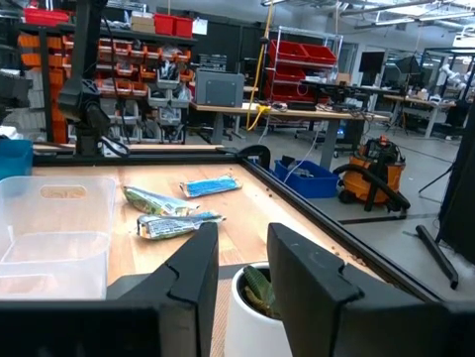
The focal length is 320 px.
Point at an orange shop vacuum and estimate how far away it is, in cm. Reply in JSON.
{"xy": [374, 169], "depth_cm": 263.2}
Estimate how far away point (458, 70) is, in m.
4.979
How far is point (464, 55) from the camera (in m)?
4.886
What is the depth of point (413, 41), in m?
5.081
